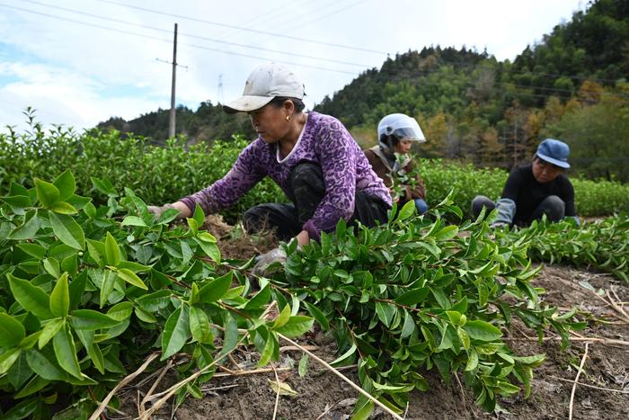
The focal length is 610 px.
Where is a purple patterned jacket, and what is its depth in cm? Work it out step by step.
Position in the image: (311, 149)
Edges: (181, 200), (370, 165)
Apparent size = √((370 − 181)² + (200 − 165)²) = 192 px
True size ≈ 68.4 cm
Distance = focal length × true size / apparent size = 610 × 68.4 / 192 = 217.3 cm
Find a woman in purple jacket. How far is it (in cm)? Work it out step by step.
Position in the image: (294, 165)
Edges: (224, 108), (373, 225)
Apparent size = √((373 − 224)² + (225 − 108)²) = 189 px
True size ≈ 67.3 cm
Distance = focal length × true size / apparent size = 610 × 67.3 / 189 = 217.2 cm
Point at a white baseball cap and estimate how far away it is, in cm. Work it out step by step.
Position in the image: (266, 88)
Edges: (223, 107), (296, 75)
Apparent size = √((296 − 223)² + (107 − 75)²) = 80 px
True size ≈ 26.9 cm
Distance = focal length × true size / apparent size = 610 × 26.9 / 80 = 205.1 cm
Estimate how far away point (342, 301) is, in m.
1.58
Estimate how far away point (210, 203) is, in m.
2.33
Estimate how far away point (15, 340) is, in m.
1.16
